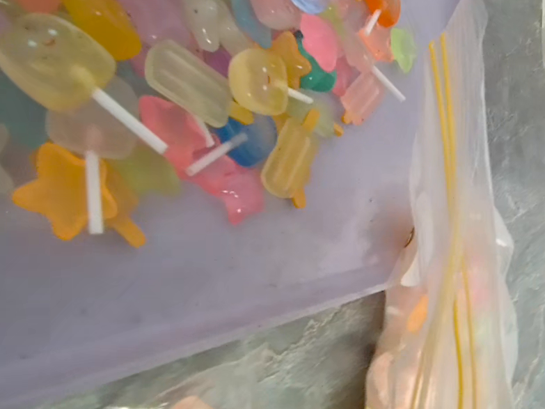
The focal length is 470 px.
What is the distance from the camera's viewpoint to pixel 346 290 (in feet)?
0.663

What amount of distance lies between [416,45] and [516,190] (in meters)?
0.146

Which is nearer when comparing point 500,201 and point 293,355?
point 293,355

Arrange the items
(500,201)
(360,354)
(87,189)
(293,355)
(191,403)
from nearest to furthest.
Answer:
1. (87,189)
2. (191,403)
3. (293,355)
4. (360,354)
5. (500,201)

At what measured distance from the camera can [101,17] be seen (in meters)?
0.138

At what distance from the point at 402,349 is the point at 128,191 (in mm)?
129

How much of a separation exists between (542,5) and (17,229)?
40.5cm

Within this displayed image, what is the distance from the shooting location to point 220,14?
6.42 inches

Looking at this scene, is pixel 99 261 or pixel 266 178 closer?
pixel 99 261

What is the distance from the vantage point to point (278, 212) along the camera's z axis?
187 millimetres

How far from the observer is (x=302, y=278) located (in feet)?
0.630

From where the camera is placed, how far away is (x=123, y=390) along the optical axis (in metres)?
0.154

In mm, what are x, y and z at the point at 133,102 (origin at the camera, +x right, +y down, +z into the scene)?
(-35, -26, 147)

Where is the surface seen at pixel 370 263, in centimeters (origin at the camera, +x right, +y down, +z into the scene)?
(4.6, 2.6, 21.6)

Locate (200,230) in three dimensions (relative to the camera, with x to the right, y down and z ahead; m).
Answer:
(-0.021, 0.008, 0.168)

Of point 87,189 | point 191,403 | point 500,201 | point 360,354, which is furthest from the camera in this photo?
point 500,201

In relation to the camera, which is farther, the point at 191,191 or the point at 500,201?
the point at 500,201

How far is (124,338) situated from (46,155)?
52 mm

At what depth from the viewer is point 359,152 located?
0.707 ft

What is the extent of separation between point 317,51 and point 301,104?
19 mm

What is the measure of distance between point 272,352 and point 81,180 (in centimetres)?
8.7

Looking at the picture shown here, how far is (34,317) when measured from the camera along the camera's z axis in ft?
0.465

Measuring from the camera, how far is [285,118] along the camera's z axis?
184 mm
